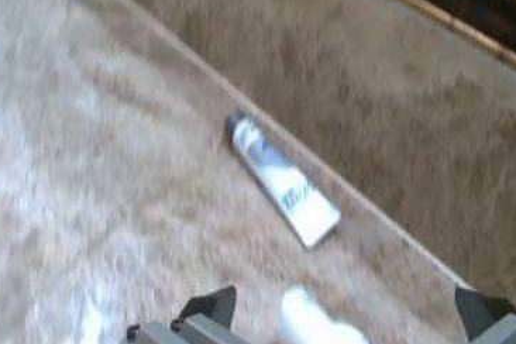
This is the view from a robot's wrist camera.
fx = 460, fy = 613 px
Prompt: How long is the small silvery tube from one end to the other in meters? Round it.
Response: Approx. 0.11 m

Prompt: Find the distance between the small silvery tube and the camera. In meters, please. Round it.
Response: Approx. 0.34 m

